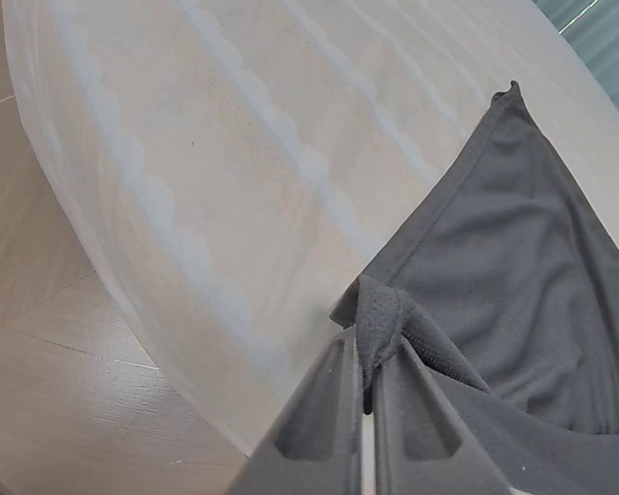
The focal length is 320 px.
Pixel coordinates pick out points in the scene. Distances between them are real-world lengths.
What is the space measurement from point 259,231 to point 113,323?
0.457 m

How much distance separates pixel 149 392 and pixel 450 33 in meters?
0.661

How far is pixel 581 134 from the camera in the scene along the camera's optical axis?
391mm

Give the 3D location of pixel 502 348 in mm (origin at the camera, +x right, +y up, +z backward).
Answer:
(115, -68, -174)

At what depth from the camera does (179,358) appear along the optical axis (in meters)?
0.177

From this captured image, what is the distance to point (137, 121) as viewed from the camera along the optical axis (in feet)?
0.472

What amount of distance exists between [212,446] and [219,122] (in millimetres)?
507

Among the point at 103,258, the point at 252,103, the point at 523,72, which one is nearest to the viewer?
the point at 252,103

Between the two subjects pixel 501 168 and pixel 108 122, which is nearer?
pixel 108 122

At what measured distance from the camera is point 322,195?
167 mm

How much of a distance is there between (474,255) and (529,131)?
0.666 ft

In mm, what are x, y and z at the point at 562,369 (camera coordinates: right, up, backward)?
(180, -101, -189)

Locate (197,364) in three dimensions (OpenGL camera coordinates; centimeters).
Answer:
(-5.8, -6.1, -16.2)

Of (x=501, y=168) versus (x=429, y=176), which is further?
(x=501, y=168)

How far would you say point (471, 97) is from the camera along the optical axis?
0.856 feet

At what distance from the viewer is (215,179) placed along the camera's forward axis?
150 millimetres

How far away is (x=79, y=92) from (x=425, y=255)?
0.698 ft

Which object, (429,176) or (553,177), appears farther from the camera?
(553,177)

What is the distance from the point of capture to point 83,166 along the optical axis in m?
0.158

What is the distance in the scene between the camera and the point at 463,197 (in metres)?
0.205

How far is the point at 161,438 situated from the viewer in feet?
1.506

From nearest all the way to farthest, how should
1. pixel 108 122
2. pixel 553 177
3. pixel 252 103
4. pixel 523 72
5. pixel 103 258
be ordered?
1. pixel 108 122
2. pixel 252 103
3. pixel 103 258
4. pixel 553 177
5. pixel 523 72

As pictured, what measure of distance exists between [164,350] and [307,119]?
0.554 ft
